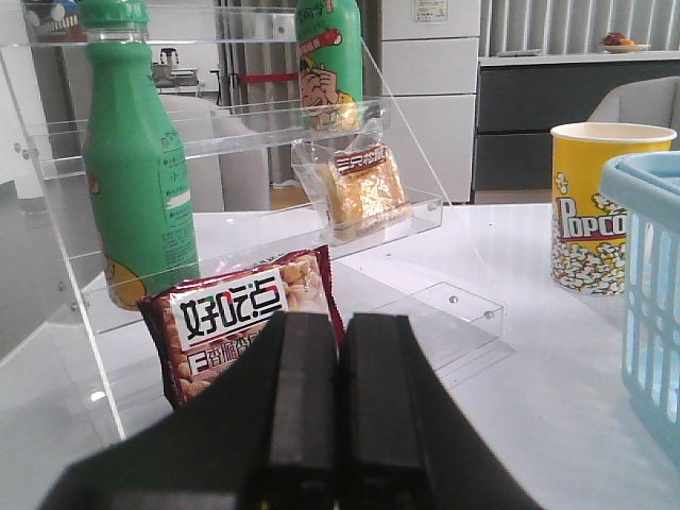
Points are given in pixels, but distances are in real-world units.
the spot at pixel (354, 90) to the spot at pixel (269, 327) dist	45cm
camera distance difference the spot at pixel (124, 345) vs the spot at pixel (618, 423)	13cm
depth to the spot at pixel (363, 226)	47cm
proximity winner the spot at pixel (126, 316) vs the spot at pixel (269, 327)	the spot at pixel (269, 327)
